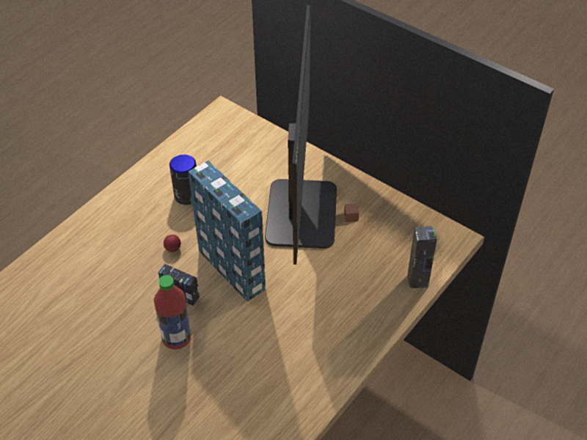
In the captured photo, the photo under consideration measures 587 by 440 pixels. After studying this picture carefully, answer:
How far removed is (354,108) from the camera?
2.456 metres

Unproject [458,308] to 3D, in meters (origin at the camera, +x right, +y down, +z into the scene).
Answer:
(0.504, 0.269, 2.724)

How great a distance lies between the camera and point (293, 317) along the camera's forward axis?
2030 millimetres

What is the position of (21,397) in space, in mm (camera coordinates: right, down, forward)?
(-577, 378, 1899)

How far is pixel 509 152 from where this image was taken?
7.182ft

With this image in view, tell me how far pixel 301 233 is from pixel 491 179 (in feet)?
1.697

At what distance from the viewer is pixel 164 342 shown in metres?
1.973

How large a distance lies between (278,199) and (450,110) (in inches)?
19.03

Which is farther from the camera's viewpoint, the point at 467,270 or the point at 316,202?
the point at 467,270

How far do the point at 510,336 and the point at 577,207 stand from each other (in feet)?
2.240

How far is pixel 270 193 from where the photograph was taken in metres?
2.267

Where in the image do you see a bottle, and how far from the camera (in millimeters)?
(172, 314), 1876 millimeters

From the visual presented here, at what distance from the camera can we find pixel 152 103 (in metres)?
3.837

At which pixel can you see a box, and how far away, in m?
[228,229], 1.927 m

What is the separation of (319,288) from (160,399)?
1.473 feet

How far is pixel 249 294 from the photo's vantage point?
80.48 inches

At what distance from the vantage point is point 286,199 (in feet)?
7.395

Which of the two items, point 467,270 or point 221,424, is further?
point 467,270

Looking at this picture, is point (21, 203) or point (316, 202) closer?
point (316, 202)
